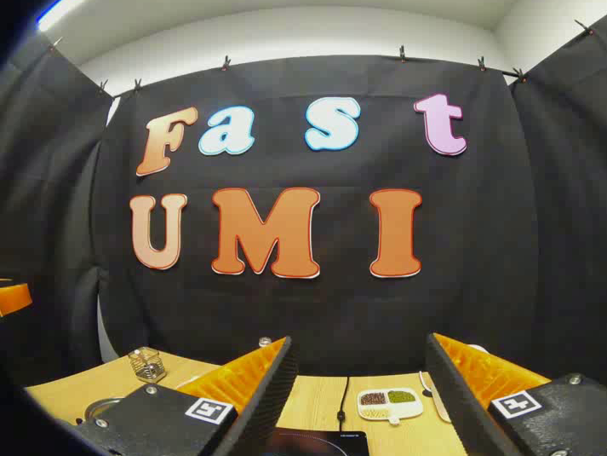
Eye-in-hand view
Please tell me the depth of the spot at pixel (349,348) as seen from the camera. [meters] 0.751
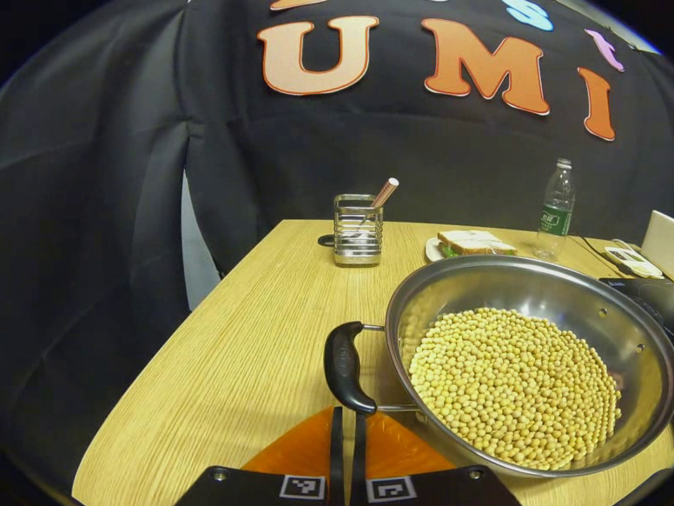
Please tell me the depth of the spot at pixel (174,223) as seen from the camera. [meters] 0.598
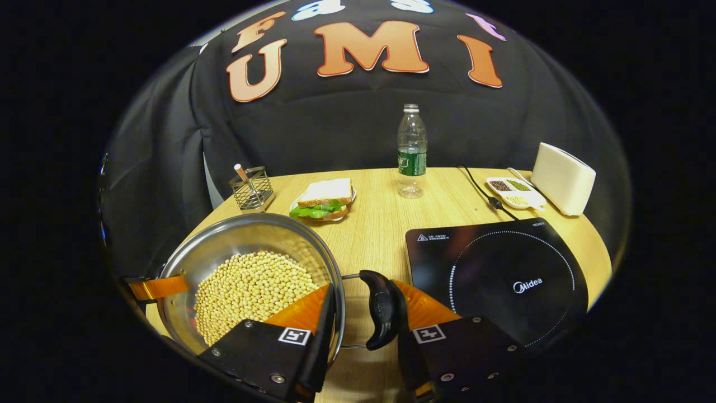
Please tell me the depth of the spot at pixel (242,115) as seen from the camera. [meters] 0.461
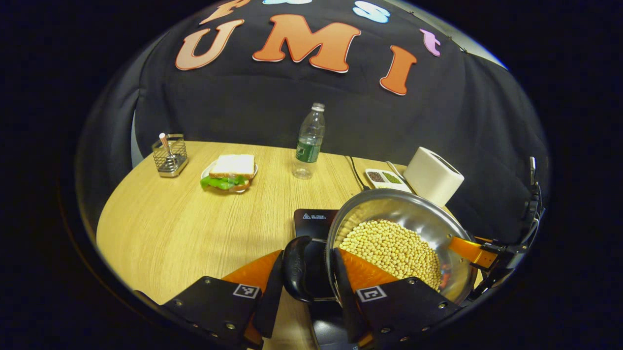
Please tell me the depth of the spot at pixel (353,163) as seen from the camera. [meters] 0.578
